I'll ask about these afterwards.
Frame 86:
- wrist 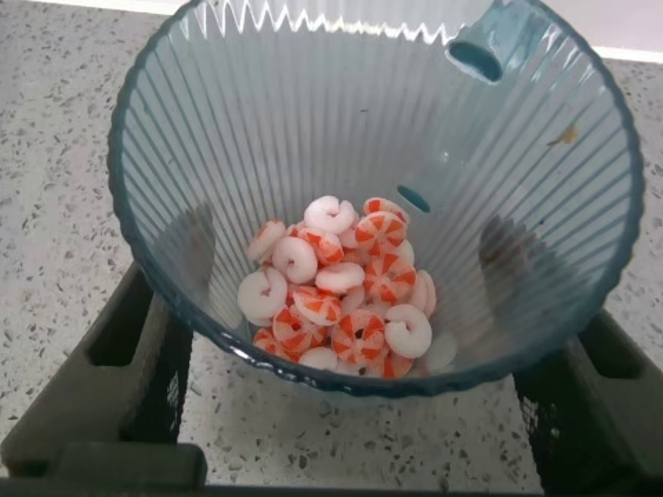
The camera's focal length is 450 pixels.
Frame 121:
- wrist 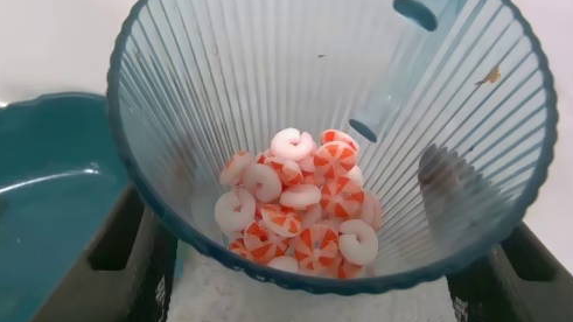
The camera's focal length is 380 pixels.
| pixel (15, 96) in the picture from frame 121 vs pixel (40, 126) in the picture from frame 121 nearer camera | pixel (40, 126) in the picture from frame 121 |
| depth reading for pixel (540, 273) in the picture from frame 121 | 8.1 cm |
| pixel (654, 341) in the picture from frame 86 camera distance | 17.0 cm |
